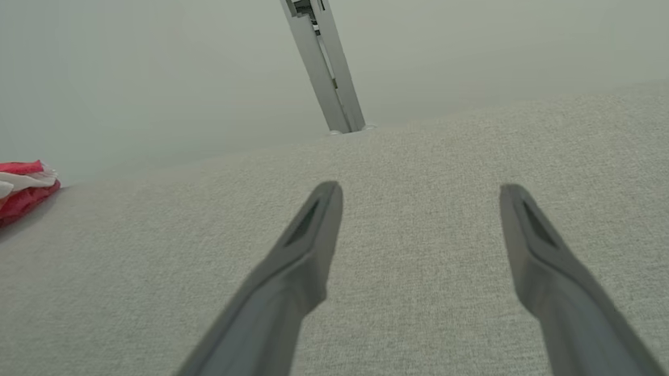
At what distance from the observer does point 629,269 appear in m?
0.206

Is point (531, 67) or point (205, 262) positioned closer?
point (205, 262)

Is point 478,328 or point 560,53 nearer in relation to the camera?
point 478,328

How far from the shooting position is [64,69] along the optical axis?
83.5 centimetres

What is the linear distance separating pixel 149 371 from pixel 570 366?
0.269 m

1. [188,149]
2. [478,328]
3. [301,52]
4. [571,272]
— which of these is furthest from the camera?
[188,149]

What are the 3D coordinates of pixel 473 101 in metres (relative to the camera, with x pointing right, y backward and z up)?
(0.258, -0.711, 0.162)

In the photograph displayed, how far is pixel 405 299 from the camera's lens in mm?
244

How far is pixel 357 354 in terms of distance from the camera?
22.9cm

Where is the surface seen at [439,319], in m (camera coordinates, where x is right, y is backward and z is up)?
(0.059, -0.225, -0.075)

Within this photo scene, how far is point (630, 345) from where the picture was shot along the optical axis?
58 millimetres

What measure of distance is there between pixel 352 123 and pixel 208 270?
51.7 cm

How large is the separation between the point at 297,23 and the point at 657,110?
22.35 inches

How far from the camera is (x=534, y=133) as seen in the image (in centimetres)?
34.8

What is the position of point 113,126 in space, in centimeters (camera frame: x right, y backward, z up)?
(-44.4, -89.4, 12.8)

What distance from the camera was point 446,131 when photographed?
40.6 cm

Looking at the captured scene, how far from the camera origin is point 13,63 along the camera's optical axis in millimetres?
847

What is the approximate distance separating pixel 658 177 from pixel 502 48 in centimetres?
46.4

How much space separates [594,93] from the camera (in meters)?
0.393

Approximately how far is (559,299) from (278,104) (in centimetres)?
76.4

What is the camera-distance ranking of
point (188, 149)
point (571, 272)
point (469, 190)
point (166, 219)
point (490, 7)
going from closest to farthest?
point (571, 272) → point (469, 190) → point (166, 219) → point (490, 7) → point (188, 149)

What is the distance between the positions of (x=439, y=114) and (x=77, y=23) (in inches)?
26.59

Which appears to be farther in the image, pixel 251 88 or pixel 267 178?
pixel 251 88
